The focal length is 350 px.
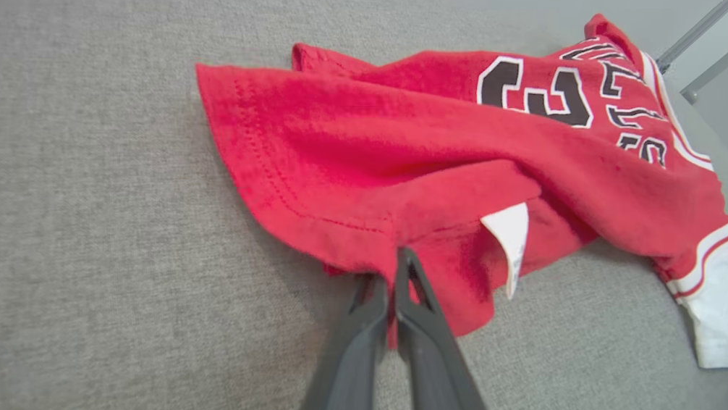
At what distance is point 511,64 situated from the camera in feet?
0.631

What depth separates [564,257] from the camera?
7.37 inches

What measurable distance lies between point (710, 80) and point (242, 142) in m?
1.288

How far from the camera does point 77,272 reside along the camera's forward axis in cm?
11.5

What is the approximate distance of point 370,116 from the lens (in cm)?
14.7

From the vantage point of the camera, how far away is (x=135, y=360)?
10.8 cm

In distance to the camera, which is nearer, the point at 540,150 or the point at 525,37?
the point at 540,150

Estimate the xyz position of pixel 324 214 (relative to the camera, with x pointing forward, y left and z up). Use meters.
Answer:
(0.131, 0.014, -0.003)

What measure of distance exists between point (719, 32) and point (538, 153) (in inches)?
48.64

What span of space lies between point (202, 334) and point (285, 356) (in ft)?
0.090

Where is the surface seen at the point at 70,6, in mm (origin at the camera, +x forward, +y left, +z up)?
(173, 134, 91)

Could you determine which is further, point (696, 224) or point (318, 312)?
point (696, 224)

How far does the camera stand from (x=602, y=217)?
0.531 ft

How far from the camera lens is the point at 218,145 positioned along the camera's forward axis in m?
0.139

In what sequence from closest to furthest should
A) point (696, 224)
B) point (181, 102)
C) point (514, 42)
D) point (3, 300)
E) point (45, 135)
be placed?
point (3, 300), point (45, 135), point (181, 102), point (696, 224), point (514, 42)

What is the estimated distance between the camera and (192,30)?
0.187m

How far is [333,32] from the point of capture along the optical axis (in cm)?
22.5

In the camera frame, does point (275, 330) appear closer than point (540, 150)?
Yes

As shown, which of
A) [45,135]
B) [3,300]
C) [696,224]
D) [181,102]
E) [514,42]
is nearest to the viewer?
[3,300]

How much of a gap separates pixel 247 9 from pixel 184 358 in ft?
0.616

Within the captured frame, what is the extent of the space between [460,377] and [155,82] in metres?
0.169

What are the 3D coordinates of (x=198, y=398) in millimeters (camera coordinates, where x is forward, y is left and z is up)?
(108, 51, -59)

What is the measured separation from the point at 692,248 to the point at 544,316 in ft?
0.455
